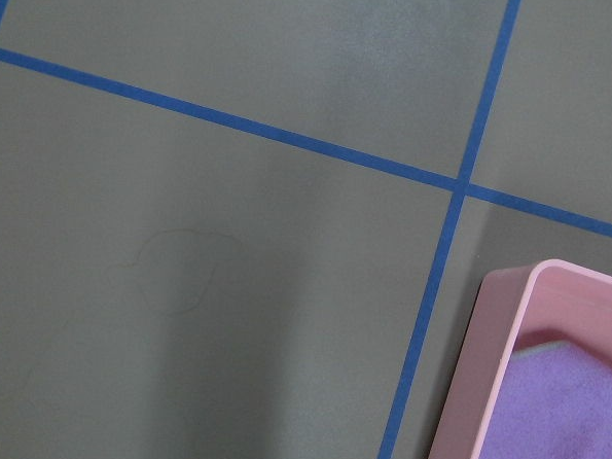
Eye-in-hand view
lens-to-surface at x=256, y=354 distance: 375 millimeters
distance camera to the surface at x=48, y=137: 388 millimeters
the surface at x=118, y=212 depth from viewpoint: 383 millimeters
the surface at x=44, y=368 depth from viewpoint: 380 millimeters
lens-to-surface at x=146, y=200 distance: 383 millimeters
depth of the surface at x=34, y=212: 386 millimeters
